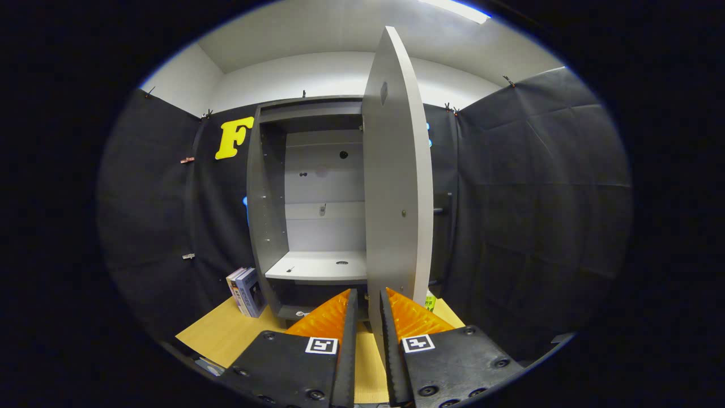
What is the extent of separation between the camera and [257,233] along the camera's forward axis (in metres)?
0.474

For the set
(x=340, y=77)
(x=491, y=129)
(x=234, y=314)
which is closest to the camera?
(x=234, y=314)

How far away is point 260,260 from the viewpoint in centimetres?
47.5

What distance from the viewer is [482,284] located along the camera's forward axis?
2.844 ft

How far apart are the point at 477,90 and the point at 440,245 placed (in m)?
1.625

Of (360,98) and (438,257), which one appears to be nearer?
(360,98)

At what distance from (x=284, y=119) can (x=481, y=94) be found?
171.8cm

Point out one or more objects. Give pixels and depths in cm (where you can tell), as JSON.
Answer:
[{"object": "pale shelf", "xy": [317, 266], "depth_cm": 57.7}, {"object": "yellow wooden floor", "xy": [226, 334]}, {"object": "grey shoe cabinet", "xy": [266, 215], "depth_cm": 55.1}]

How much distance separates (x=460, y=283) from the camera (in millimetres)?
1034

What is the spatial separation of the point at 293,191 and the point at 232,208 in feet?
1.464

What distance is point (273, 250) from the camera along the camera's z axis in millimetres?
577

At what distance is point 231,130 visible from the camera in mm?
804

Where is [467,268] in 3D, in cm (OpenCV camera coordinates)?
(63.1, 41.1, 100.1)

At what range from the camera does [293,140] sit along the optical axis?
0.725 m

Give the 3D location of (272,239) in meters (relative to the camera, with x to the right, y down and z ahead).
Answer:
(-0.331, 0.115, 0.586)

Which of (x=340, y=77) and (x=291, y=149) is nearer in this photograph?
(x=291, y=149)

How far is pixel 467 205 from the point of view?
103.2 cm

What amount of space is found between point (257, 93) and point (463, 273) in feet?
6.497
